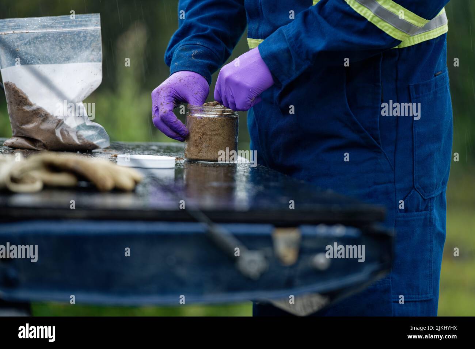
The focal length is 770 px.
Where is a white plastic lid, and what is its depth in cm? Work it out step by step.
Location: (145, 161)
Endpoints: (117, 160), (174, 162)
Size in the image = sqrt((174 - 117)^2 + (162 - 160)^2) = 57 px
True size: about 7.1 cm
Distance from the camera = focal length * true size / size in the image = 770 * 7.1 / 57 = 95.9 cm
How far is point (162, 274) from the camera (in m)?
0.700
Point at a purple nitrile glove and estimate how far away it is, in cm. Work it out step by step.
Location: (176, 96)
Endpoints: (160, 130), (193, 72)
Size in the image = sqrt((193 - 160)^2 + (130 - 72)^2) = 67 px
True size: about 9.7 cm
Distance from the camera = focal length * true size / size in the image = 770 * 9.7 / 67 = 111.5 cm
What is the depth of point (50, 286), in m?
0.696
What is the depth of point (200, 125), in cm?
105.1
